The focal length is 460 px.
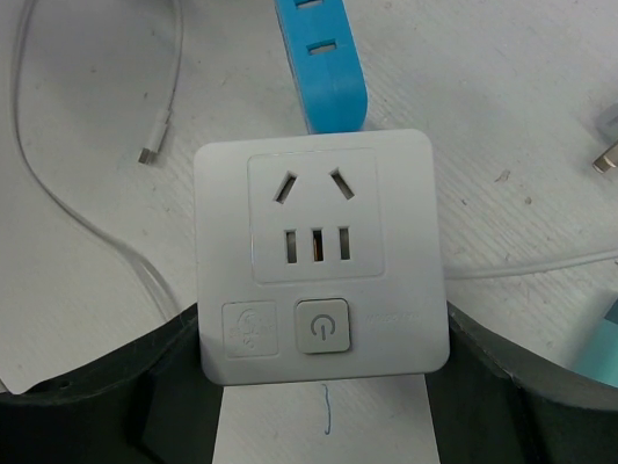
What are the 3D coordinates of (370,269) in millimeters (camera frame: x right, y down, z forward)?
(14, 9, 106)

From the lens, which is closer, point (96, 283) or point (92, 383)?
point (92, 383)

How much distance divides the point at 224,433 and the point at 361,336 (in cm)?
15.4

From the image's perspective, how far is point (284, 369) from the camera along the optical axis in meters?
0.104

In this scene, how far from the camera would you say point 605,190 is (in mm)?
187

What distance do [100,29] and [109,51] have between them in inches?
0.56

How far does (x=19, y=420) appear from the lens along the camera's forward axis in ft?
0.158

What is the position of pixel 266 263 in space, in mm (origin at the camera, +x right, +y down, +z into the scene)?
(-10, 7, 107)

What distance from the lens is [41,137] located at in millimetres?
264

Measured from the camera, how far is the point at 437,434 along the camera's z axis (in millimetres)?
120

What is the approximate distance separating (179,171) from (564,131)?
0.184 m

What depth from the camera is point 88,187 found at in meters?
0.254

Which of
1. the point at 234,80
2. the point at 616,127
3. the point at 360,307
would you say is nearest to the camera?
the point at 360,307

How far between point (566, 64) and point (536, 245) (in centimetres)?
8.0

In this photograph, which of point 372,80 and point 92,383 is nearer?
point 92,383

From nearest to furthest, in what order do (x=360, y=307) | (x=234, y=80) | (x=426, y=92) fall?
(x=360, y=307)
(x=426, y=92)
(x=234, y=80)

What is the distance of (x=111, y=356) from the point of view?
9.3 centimetres

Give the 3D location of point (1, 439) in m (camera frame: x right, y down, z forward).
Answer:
(-0.033, 0.022, 0.049)

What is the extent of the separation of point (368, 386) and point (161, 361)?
0.460 ft

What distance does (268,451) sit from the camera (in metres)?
0.220

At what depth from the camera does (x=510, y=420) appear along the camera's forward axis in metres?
0.071

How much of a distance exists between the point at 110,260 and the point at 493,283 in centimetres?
19.4

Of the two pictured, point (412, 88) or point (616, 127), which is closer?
point (616, 127)
